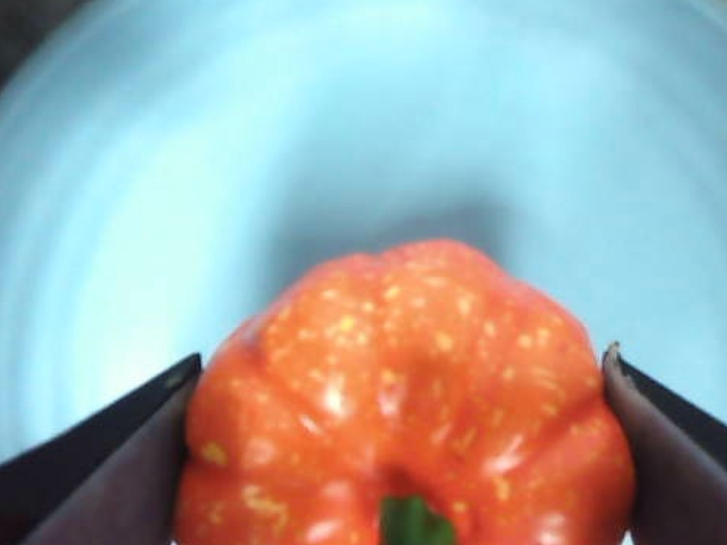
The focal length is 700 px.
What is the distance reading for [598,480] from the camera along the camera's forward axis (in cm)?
10.3

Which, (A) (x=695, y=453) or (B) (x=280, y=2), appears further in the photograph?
(B) (x=280, y=2)

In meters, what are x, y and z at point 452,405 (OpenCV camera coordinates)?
(0.013, 0.019, 0.103)

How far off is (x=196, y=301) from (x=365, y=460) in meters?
0.076

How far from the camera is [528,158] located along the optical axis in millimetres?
161

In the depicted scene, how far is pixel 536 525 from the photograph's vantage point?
99mm

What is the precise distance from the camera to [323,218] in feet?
0.538

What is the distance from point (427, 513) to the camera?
0.096 metres

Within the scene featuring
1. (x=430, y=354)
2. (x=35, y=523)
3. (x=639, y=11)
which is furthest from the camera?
(x=639, y=11)

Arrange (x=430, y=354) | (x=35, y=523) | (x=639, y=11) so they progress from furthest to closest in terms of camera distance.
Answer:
(x=639, y=11)
(x=430, y=354)
(x=35, y=523)

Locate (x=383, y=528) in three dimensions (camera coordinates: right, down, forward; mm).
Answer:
(3, 34, 95)

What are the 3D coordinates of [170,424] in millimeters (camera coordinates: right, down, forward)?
(-30, 23, 112)

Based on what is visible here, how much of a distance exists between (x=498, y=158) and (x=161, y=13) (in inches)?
3.13

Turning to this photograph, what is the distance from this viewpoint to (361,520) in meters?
0.101

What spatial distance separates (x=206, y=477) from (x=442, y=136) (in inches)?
3.67

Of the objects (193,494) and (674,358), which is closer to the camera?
(193,494)

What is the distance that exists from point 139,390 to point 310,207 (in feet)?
0.210

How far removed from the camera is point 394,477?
0.101 meters

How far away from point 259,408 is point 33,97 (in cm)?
8.3

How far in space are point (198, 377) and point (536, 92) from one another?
98 millimetres

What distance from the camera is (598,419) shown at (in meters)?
0.110

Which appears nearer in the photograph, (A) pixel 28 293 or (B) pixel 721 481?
(B) pixel 721 481

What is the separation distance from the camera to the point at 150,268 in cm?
16.3
